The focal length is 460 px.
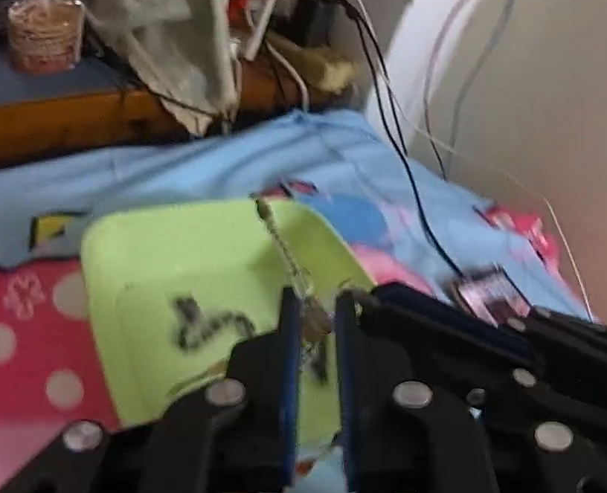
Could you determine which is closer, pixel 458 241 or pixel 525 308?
pixel 525 308

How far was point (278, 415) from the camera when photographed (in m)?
0.078

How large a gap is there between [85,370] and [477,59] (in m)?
0.594

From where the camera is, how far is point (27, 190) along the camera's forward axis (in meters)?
0.329

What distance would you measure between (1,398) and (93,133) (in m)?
0.283

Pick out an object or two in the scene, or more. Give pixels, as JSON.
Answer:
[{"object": "thin metal chain", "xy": [285, 249]}]

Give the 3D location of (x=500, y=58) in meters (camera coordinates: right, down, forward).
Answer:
(0.268, -0.251, 0.543)

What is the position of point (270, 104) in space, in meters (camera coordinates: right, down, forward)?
(-0.040, -0.168, 0.526)

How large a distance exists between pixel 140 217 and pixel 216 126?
0.784ft

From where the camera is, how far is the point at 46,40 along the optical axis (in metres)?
0.354

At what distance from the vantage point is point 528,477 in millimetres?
64

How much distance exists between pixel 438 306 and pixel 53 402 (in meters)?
0.212

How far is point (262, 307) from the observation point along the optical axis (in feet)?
1.036

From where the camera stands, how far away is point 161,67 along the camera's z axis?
0.417 m

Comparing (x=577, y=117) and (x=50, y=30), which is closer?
(x=50, y=30)

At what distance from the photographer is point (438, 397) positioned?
7.7 centimetres

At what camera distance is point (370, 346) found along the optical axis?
96 millimetres
